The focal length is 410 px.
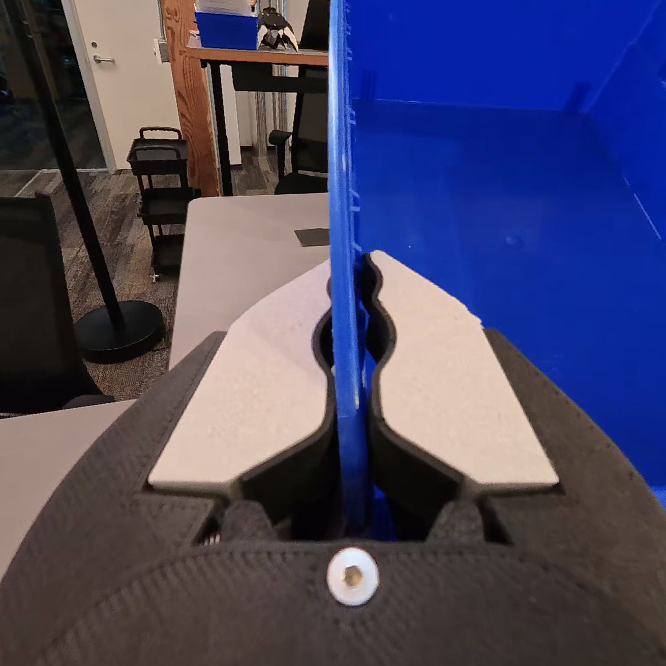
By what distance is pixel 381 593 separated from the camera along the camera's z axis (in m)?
0.051

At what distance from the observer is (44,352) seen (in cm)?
95.5

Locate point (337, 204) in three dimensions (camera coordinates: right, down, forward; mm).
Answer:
(2, -35, 106)

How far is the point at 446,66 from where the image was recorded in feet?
0.849

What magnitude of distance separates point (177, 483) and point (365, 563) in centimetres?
3.1

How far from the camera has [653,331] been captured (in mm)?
195

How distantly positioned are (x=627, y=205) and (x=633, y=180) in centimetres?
2.1

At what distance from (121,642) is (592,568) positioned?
5.7 centimetres

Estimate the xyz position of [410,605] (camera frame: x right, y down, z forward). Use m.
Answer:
(0.009, 0.030, 0.050)

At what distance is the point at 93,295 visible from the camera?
88.58 inches

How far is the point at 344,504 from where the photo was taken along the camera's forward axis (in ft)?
0.288

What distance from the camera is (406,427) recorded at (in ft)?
0.237

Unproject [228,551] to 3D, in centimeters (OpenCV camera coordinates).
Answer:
(-1.3, 2.7, 5.5)

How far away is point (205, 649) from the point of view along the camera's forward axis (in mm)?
48

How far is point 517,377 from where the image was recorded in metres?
0.080
